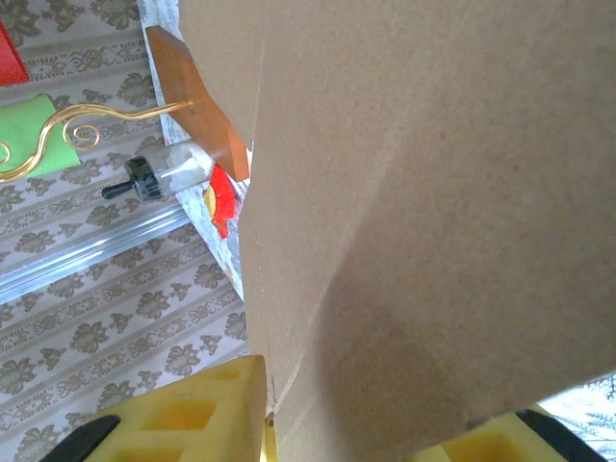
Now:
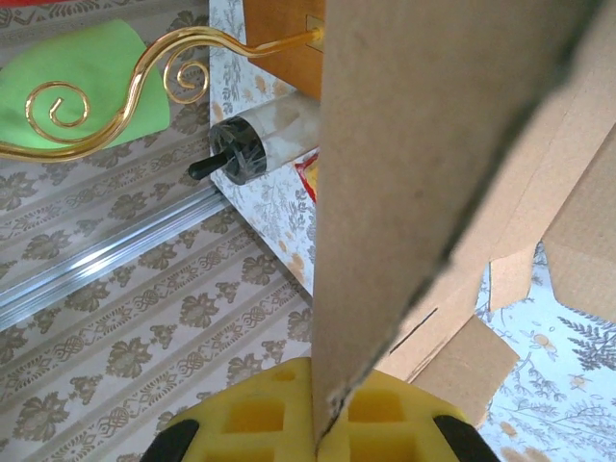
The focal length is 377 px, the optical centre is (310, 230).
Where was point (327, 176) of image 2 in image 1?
moved
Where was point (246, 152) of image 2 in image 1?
[140, 182]
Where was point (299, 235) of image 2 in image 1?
[224, 246]
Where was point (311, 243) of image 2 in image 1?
[230, 254]
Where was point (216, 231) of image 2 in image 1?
[179, 240]
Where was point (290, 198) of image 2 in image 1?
hidden
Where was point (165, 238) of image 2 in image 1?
[136, 243]
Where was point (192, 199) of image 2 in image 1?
[162, 213]
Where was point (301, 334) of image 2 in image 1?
[236, 332]
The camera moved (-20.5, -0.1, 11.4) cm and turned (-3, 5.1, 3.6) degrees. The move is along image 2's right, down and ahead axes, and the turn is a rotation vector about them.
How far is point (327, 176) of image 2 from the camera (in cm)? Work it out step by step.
Match in image 1: it moved, so can't triangulate
Depth ~ 5.9 cm
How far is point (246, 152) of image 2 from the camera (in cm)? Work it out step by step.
Match in image 1: (140, 182)
Lens distortion: small
Without the rotation = (140, 182) rotated by (3, -5.1, -3.6) degrees = (93, 172)
Disparity in x = 93 - 246 = -153 px
Pixels from centre = 93 - 310 = -217 px
Depth = (focal length * move right - pixels from centre * move ahead) / disparity = (377 * (-20.5) - (-217) * 11.4) / (-153) = (-7728.5 - (-2473.8)) / (-153) = -5254.7 / (-153) = 34.3 cm
